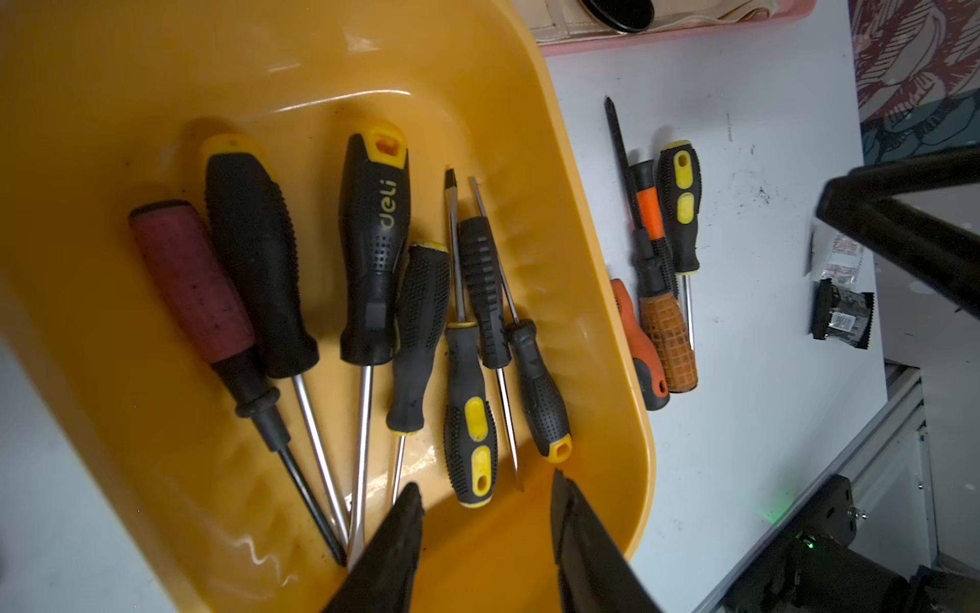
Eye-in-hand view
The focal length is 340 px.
Query: Find the true width of the black-and-yellow handle located at x=472, y=424. Roughly is fine. Spell it out.
Result: twenty-two millimetres
Query: distance camera the black-and-yellow handle located at x=472, y=424
Roughly is fine. Spell it out.
Result: one hundred sixty-three millimetres
Query: The box located at x=318, y=64 — depth? Roughly is fine. Spell it out.
Result: one hundred thirty-five millimetres
